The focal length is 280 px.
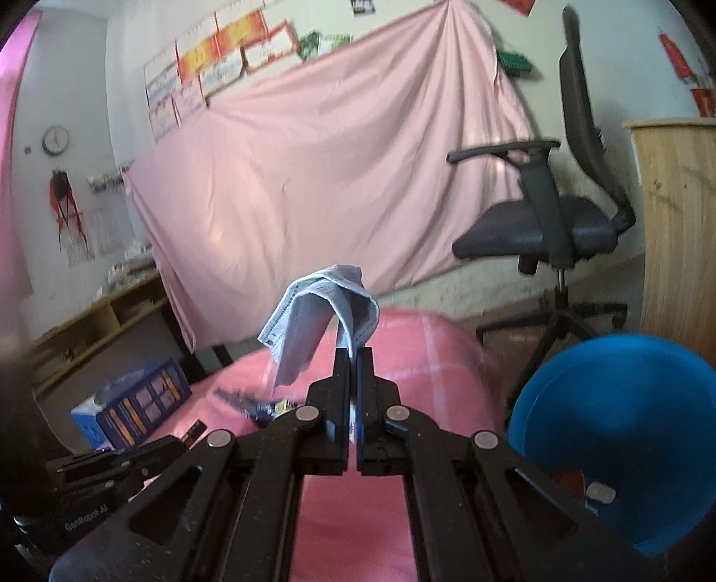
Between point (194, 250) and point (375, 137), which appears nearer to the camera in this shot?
point (375, 137)

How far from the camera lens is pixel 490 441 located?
0.06 meters

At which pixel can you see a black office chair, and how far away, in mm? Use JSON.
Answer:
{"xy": [554, 214], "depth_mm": 421}

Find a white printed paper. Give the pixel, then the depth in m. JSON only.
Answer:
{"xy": [318, 316], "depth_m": 0.128}

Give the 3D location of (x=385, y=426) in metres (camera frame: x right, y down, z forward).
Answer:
(0.008, 0.039, 0.075)

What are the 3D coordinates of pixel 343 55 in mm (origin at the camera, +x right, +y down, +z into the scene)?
(-55, -988, 877)

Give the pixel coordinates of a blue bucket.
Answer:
[632, 449]

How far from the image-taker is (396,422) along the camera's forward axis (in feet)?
0.24

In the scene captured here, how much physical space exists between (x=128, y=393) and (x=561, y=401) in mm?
548

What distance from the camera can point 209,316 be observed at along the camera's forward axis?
1301mm

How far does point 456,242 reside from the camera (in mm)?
654

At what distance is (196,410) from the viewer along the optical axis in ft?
1.01

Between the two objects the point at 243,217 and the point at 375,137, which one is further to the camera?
the point at 243,217

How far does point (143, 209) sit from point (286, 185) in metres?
0.83

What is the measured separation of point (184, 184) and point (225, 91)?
501 mm

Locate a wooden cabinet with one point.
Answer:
(683, 233)

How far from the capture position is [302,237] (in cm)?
117.6

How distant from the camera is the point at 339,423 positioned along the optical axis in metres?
0.07

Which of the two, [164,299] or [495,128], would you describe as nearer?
[495,128]

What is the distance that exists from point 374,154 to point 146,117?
1.36 m

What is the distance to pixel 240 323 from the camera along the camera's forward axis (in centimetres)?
133.1
